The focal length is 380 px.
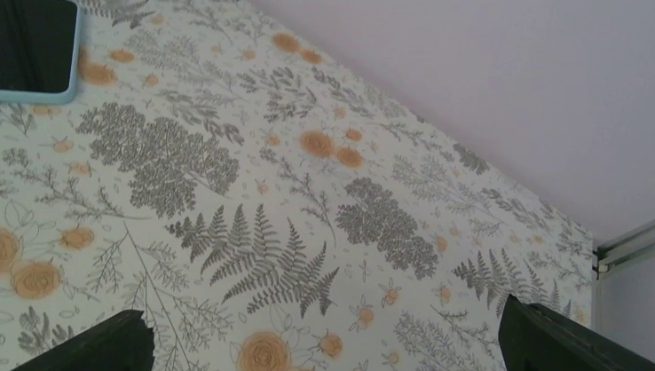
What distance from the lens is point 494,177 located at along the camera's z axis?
52.1cm

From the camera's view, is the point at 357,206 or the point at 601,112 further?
the point at 601,112

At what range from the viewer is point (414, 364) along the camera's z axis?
0.330 metres

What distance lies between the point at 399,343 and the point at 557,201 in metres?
0.346

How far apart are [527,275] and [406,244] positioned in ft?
0.521

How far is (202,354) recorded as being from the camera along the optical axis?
10.99 inches

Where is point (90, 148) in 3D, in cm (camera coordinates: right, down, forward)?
(-21.4, -3.3, 34.2)

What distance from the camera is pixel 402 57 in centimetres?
51.1

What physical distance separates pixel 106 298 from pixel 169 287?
43 millimetres

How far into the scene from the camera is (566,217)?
52.7 centimetres

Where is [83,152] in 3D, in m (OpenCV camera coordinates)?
(-0.218, -0.030, 0.338)

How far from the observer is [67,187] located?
12.41 inches

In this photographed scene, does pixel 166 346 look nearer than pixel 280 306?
Yes

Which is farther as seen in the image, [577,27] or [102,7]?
[102,7]

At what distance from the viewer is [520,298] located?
16.36 inches

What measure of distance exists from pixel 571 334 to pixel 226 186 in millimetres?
329

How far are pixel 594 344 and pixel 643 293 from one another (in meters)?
0.514

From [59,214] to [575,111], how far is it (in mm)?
539

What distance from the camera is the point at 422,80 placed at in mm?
517

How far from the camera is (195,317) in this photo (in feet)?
0.957

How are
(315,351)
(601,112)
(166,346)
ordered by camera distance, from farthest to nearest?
1. (601,112)
2. (315,351)
3. (166,346)

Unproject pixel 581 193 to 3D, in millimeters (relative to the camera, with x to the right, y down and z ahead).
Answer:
(341, 10, 508)

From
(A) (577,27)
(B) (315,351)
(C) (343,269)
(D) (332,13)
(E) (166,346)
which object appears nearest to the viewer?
(E) (166,346)
